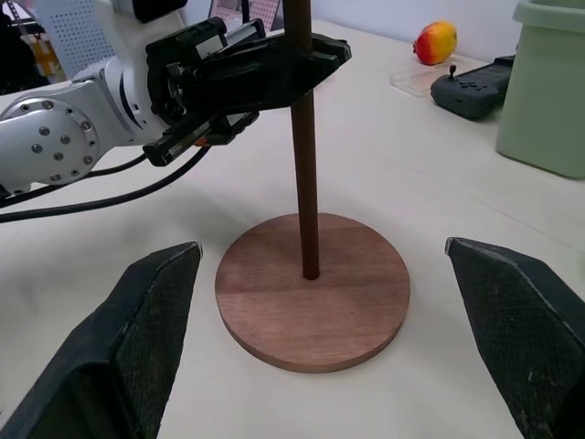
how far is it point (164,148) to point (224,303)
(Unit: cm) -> around 10.9 centimetres
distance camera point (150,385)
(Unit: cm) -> around 6.7 centimetres
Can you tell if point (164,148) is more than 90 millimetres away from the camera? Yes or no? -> yes
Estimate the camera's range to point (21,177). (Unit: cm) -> around 22.0 centimetres
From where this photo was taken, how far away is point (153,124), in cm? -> around 19.9 centimetres
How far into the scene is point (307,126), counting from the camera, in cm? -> around 16.7 centimetres
